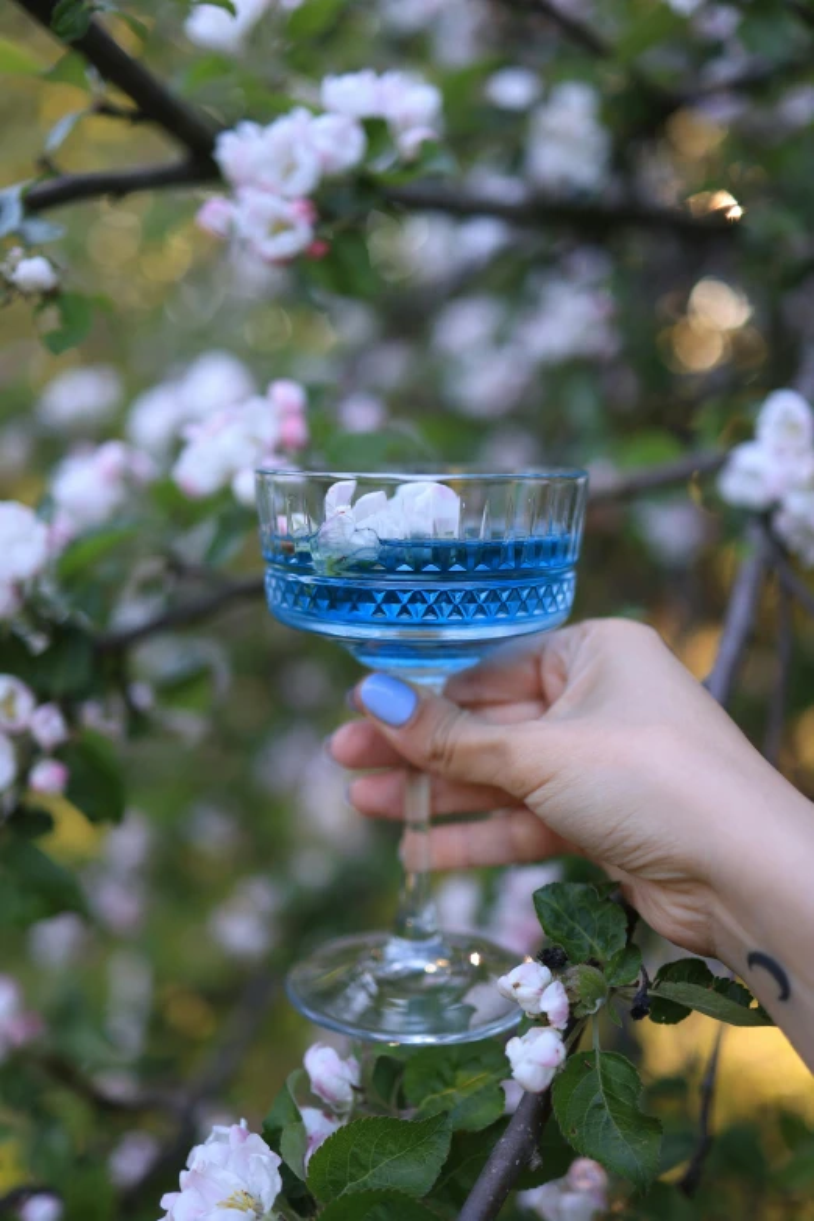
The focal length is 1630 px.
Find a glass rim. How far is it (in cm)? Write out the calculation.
Position in the image: (438, 476)
Opposite edges: (254, 473), (585, 476)
Apparent size = √((585 − 254)² + (476 − 473)²) = 331 px
Physical size ≈ 9.2 cm
Depth = focal length × physical size / apparent size = 1630 × 9.2 / 331 = 45.3 cm
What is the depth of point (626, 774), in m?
0.44
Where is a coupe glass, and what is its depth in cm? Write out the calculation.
Position in the image: (421, 633)
Opposite edges: (403, 1040), (426, 474)
Apparent size = √((426 − 403)² + (1040 − 474)²) = 566 px
Physical size ≈ 15.7 cm
Depth = focal length × physical size / apparent size = 1630 × 15.7 / 566 = 45.2 cm
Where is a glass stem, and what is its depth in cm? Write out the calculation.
Position in the image: (417, 852)
Opposite edges: (414, 939), (423, 677)
Apparent size = √((423 − 414)² + (939 − 677)²) = 262 px
Physical size ≈ 8.5 cm
Depth = focal length × physical size / apparent size = 1630 × 8.5 / 262 = 52.9 cm
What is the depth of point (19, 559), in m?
0.56
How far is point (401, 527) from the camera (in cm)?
43.0
